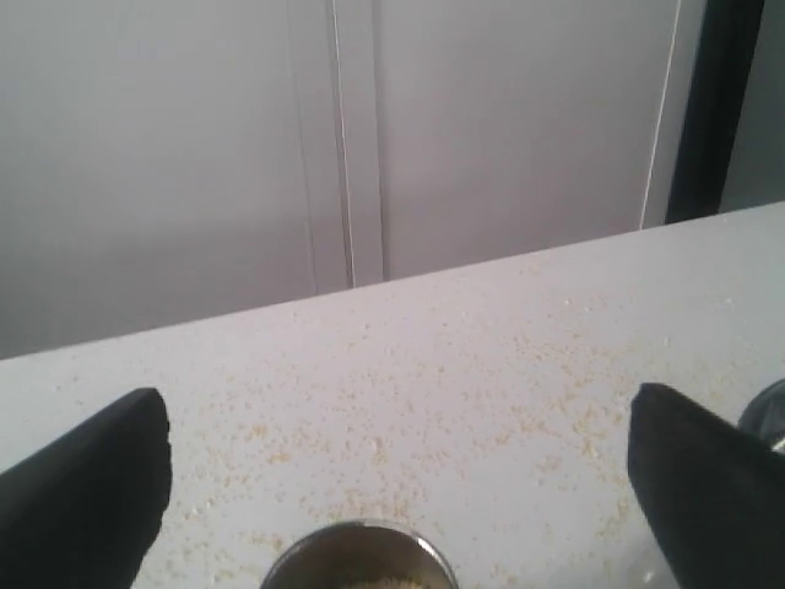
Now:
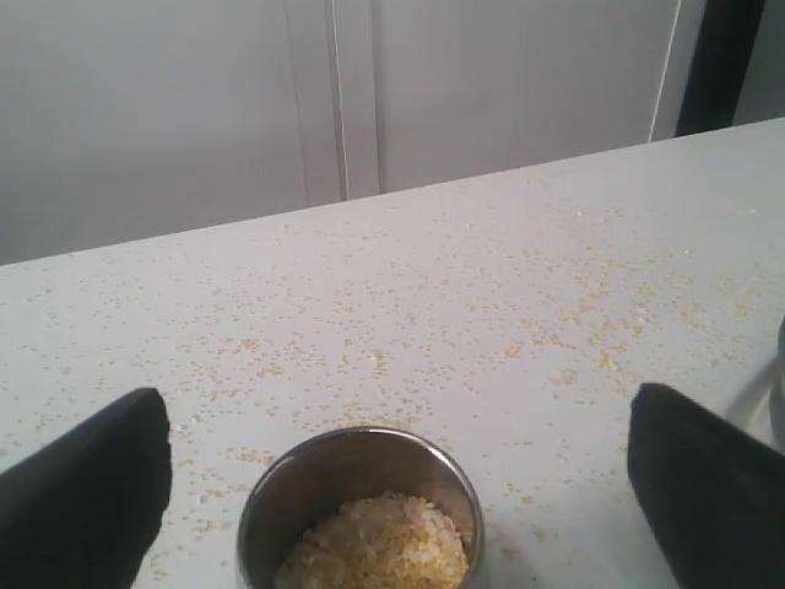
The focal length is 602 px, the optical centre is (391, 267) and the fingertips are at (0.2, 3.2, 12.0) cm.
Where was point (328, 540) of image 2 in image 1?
out of view
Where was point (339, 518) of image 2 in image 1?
out of view
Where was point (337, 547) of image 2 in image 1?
out of view
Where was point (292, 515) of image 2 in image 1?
out of view
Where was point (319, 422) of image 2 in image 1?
[323, 508]
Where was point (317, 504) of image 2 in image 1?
[321, 586]
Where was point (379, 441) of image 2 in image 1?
[374, 534]
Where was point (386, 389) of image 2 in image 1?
[386, 475]
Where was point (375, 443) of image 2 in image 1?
[371, 536]
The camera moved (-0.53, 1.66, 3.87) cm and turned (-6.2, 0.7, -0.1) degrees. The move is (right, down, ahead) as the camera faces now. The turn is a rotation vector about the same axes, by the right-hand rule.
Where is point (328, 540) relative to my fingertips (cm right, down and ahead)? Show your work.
Match in image 1: out of view, so can't triangulate
Depth ≈ 19.5 cm
Right of the camera = (x - centre x) · depth / focal length = (328 - 391) · 19.5 / 602 = -2.0 cm
Down from the camera = (y - centre y) · depth / focal length = (540 - 267) · 19.5 / 602 = 8.8 cm
From the fingertips = (right, down, depth) - fingertips = (-2.0, 8.8, 19.5) - (0.2, 3.2, 12.0) = (-2.2, 5.6, 7.5) cm
Would closing now pinch that exact spot? no
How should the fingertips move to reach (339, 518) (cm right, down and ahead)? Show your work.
Match in image 1: out of view, so can't triangulate
Depth ≈ 20.1 cm
Right of the camera = (x - centre x) · depth / focal length = (339 - 391) · 20.1 / 602 = -1.7 cm
Down from the camera = (y - centre y) · depth / focal length = (518 - 267) · 20.1 / 602 = 8.4 cm
From the fingertips = (right, down, depth) - fingertips = (-1.7, 8.4, 20.1) - (0.2, 3.2, 12.0) = (-1.9, 5.2, 8.1) cm
Would closing now pinch that exact spot? no
